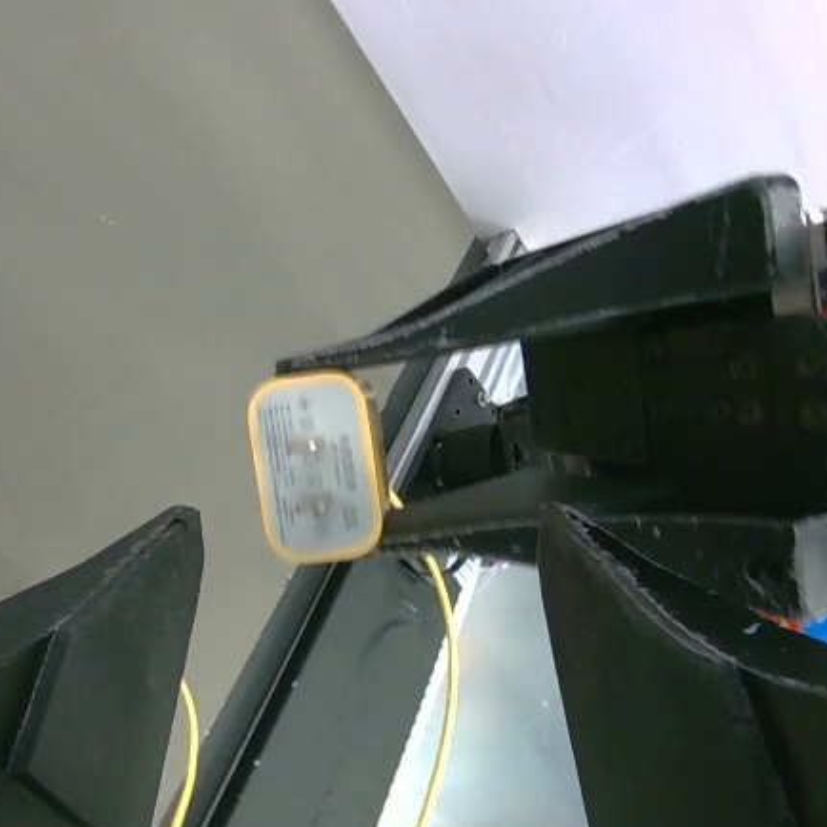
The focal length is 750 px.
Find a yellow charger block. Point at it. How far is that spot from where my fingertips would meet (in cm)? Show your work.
Where the fingertips would meet: pixel (367, 522), depth: about 14.9 cm
Yellow charger block: pixel (317, 425), depth: about 16.8 cm
Forward = object depth - fingertip depth = 16.8 - 14.9 = 1.9 cm
Right of the fingertips: about -1.1 cm
Down from the fingertips: about -1.9 cm
Total distance = sqrt(forward^2 + right^2 + down^2) = sqrt(1.9^2 + (-1.1)^2 + (-1.9)^2) = 2.9 cm
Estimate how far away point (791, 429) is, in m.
0.154
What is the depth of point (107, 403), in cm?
42.1
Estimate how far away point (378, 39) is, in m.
0.683
